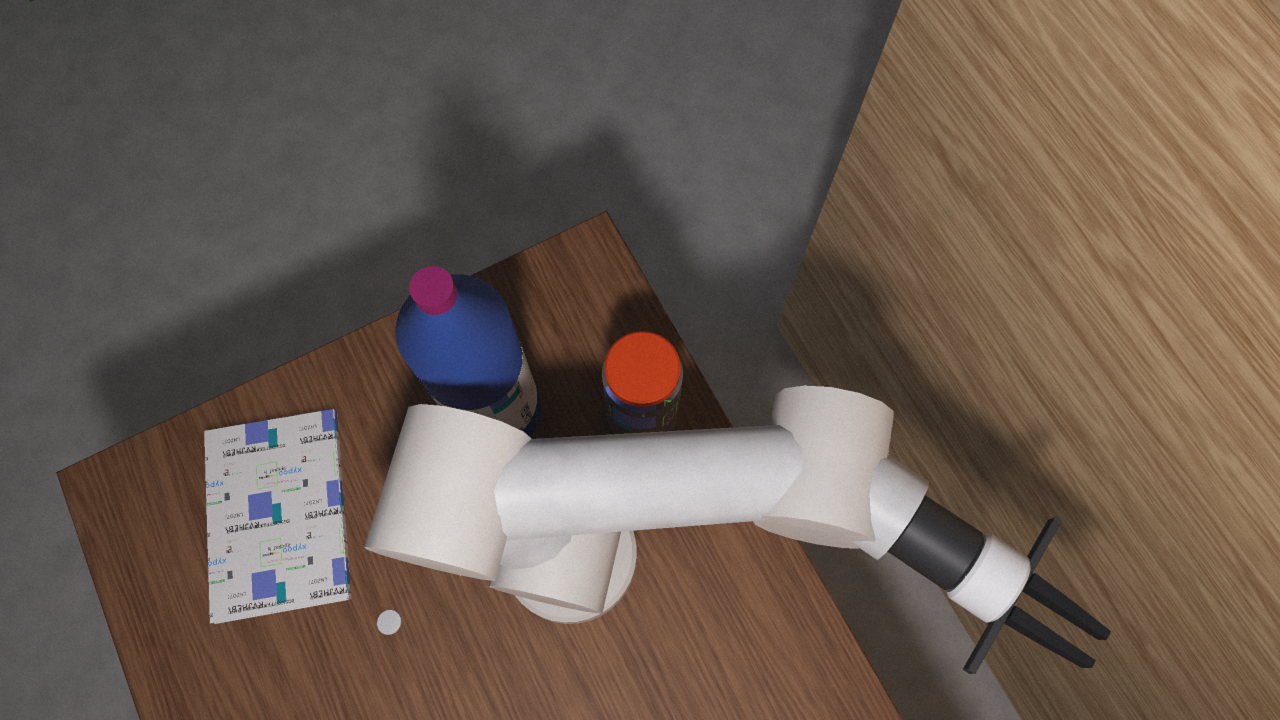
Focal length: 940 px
Input: Quick one: depth of the bottle near (467, 348), in mm? Leave out the unit.
Output: 684
Input: Quick one: the spot at pixel (846, 559) nearer the lens than the coin near (389, 622)? Write 1 for yes and 0 for no.
Output: 0
Input: Need depth of the book near (275, 516) from the camera. Measure in mm. Leave out the unit.
Output: 891
Input: The jar near (642, 384) from the book near (275, 516), distance, in mm? Leave out the unit.
Output: 386
Input: From this vantage point, how far off is the jar near (642, 384), in mm? Leave out the unit.
Output: 784
Input: How far is the spot at pixel (779, 457) away from the bottle near (467, 348), in mm? Leave out the unit.
Output: 242
Input: What distance is the spot at pixel (6, 497) from the camera at, in mm? Leave out the unit.
Output: 1715
